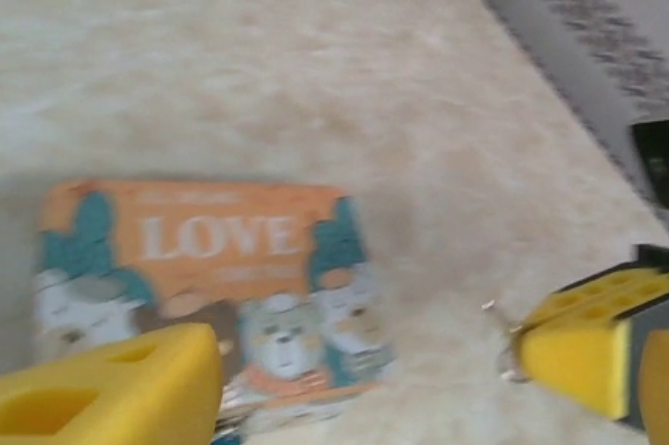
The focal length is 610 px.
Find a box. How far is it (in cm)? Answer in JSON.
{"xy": [263, 263], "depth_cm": 33.8}
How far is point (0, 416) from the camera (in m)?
0.068
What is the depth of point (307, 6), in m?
0.634
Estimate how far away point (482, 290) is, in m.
0.500
